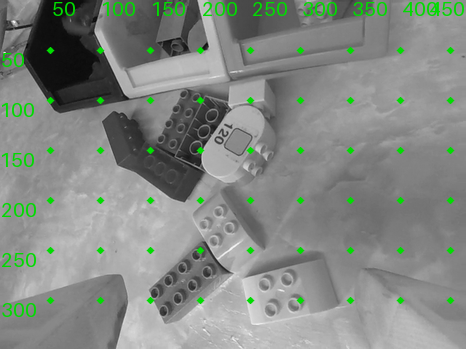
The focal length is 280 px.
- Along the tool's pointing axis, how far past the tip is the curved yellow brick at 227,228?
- 11.1cm
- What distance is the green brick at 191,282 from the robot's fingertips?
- 13.8cm
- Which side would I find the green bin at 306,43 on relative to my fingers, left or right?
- right
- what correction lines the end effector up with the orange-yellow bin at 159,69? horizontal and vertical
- left 7.2cm / up 5.1cm
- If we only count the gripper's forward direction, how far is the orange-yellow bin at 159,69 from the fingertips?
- 21.3cm
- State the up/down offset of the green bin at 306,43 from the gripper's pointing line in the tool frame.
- up 7.3cm
